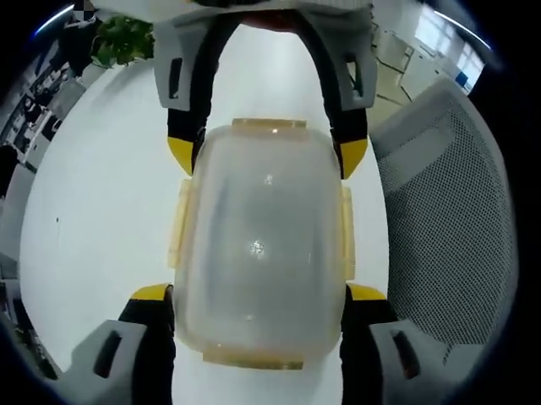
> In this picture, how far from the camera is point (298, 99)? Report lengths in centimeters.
26
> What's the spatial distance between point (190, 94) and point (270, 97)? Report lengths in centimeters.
22
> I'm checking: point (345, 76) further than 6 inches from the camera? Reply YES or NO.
NO
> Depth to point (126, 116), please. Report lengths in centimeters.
26
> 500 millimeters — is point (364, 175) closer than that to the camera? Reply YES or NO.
YES
